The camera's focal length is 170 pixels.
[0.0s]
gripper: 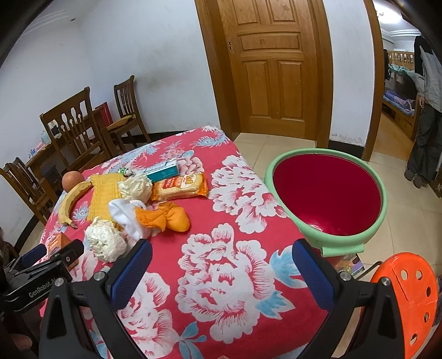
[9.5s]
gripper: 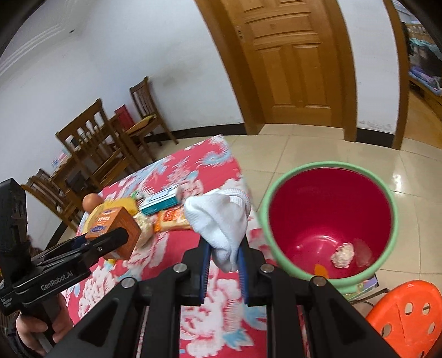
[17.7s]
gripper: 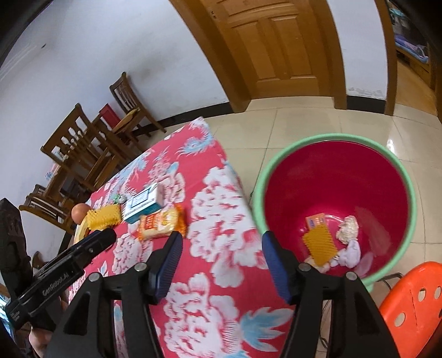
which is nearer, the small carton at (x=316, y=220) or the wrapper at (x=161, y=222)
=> The wrapper.
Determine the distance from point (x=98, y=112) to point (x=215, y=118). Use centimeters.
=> 204.4 cm.
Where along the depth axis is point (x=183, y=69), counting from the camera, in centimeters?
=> 118.1 cm.
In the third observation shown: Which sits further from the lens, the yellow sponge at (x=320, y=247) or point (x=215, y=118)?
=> Point (x=215, y=118).
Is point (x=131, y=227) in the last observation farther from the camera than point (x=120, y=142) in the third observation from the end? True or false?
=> False.
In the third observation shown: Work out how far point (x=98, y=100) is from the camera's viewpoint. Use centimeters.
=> 174.9 cm.
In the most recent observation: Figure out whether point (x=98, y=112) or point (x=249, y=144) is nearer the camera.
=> Point (x=249, y=144).
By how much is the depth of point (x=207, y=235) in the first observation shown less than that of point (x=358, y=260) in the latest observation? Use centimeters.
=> 5.3 cm.
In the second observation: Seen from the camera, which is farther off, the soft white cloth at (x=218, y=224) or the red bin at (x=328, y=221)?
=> The red bin.
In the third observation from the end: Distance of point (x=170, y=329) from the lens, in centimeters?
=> 12.3 cm.
